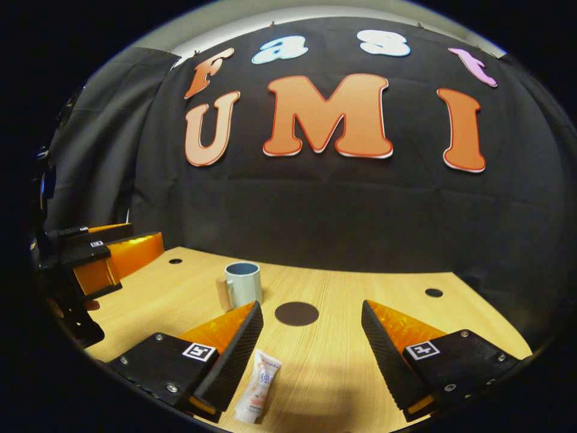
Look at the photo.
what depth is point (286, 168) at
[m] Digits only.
0.515
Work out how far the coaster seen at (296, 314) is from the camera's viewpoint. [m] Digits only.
0.342
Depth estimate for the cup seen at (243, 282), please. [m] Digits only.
0.347
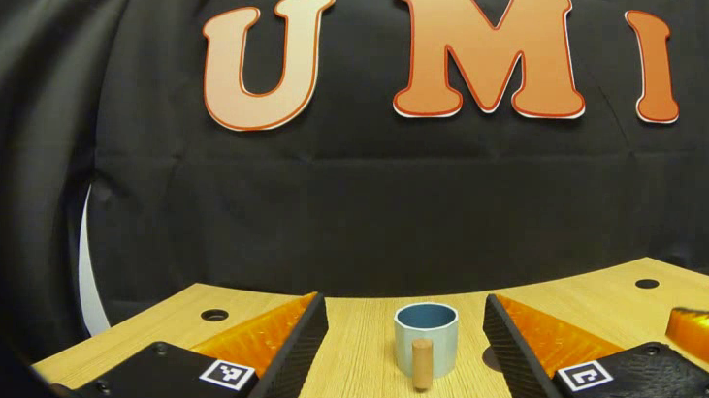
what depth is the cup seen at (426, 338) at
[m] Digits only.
0.314
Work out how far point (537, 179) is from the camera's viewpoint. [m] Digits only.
0.529
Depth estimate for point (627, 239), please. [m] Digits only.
0.505
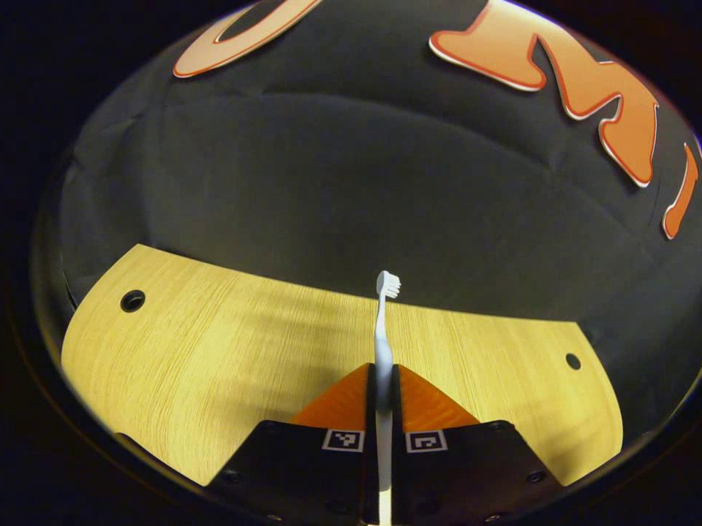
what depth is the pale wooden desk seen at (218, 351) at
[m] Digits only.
0.276
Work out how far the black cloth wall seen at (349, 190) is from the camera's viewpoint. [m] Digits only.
0.274
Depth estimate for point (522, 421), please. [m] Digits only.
0.207
